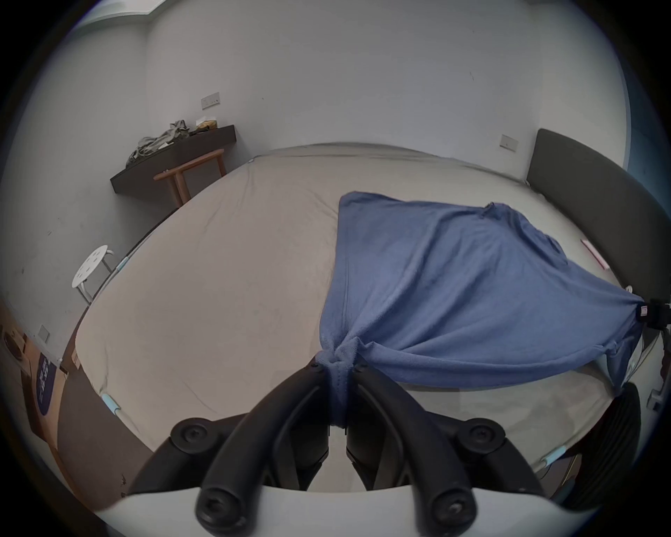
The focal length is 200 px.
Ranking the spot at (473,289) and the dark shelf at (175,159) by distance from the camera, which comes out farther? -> The dark shelf
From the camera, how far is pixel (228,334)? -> 23.0 cm
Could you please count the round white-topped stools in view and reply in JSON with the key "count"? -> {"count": 1}
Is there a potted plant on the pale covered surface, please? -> No, there isn't one.
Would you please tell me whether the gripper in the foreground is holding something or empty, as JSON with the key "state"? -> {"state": "holding something"}
